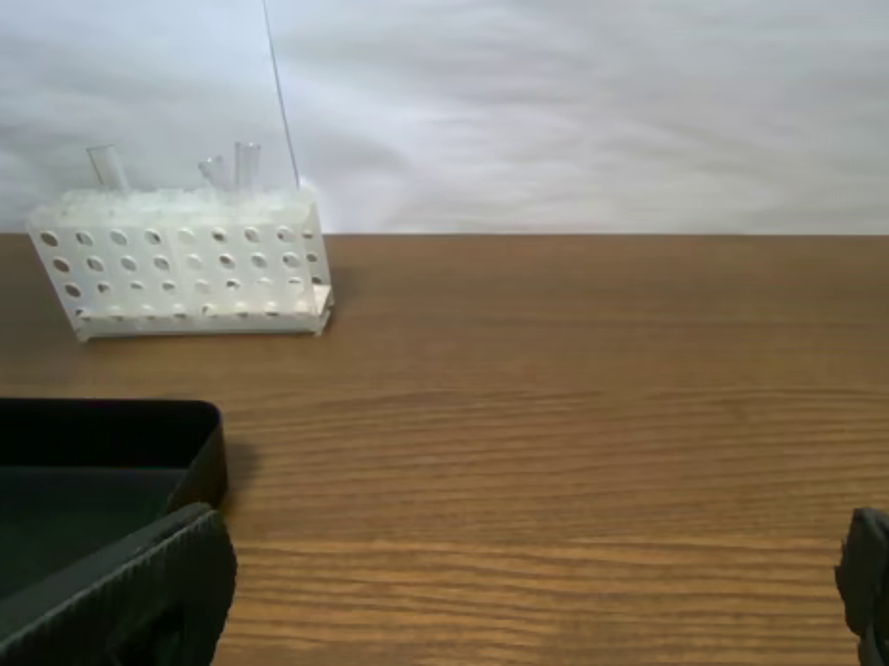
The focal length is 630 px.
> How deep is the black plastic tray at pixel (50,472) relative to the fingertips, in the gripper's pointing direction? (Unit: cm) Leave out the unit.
18.9
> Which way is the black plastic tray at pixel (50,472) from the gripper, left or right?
left
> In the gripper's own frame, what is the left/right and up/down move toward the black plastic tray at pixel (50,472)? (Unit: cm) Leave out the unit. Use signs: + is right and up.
[-26.5, -14.4]
